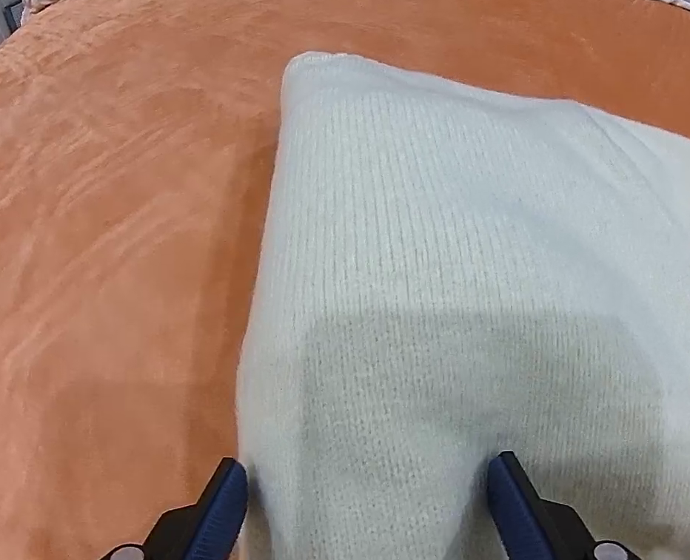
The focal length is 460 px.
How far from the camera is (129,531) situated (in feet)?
0.478

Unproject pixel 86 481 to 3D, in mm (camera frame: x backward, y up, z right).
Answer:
(-159, -81, -113)

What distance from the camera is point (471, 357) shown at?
119 millimetres

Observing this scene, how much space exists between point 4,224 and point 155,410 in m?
0.222

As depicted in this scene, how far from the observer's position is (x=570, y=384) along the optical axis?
4.66 inches

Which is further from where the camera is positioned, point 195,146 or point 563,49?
point 563,49

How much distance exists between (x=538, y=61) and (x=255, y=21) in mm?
301

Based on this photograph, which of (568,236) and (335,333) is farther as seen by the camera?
(568,236)

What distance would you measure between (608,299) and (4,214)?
383 mm

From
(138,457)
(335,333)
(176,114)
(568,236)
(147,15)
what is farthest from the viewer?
(147,15)

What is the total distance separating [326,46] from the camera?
0.390 meters

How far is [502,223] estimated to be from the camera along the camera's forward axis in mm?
142

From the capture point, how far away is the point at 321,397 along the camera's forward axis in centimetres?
11.6

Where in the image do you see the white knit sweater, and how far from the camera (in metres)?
(483, 268), 0.131 metres

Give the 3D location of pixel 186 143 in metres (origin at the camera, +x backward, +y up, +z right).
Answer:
(-0.304, 0.100, -0.112)

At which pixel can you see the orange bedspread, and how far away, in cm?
(32, 239), 25.9 cm

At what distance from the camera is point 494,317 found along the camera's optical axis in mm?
123

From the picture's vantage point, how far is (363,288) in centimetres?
12.8

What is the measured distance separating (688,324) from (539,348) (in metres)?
0.076
